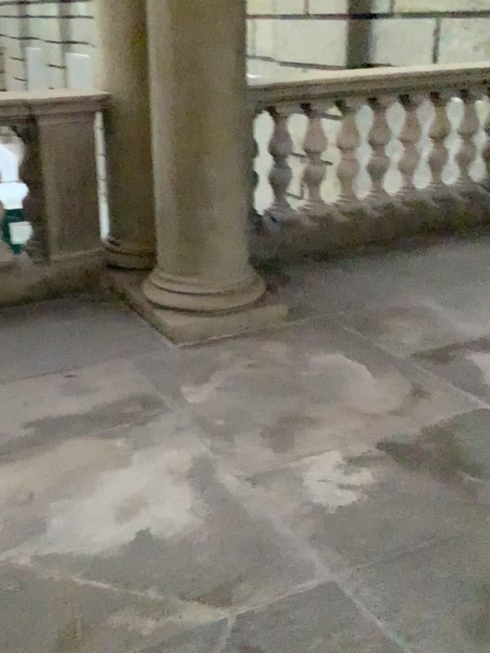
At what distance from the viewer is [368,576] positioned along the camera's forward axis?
2.08m

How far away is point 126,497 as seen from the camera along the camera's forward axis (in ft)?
7.84

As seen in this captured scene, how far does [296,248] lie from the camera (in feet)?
14.9

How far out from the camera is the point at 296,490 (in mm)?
2435

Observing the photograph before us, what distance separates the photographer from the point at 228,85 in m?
3.24

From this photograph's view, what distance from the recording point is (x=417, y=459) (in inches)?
102

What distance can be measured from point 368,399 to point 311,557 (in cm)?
94

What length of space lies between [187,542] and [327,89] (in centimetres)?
296

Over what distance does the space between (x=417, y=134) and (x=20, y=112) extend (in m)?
2.45

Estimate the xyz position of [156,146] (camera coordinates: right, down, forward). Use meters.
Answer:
(-0.37, -0.76, 3.30)

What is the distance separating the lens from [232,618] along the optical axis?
76.3 inches

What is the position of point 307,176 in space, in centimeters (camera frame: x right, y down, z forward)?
(37, -87, 460)

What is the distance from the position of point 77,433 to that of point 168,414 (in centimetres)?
33

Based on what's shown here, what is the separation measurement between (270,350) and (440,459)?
0.97 metres

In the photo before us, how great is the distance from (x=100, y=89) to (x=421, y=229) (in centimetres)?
219

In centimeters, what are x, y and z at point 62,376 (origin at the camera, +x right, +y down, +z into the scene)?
(-71, 20, 313)

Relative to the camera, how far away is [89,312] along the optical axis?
147 inches

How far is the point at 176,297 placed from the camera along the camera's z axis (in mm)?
3486
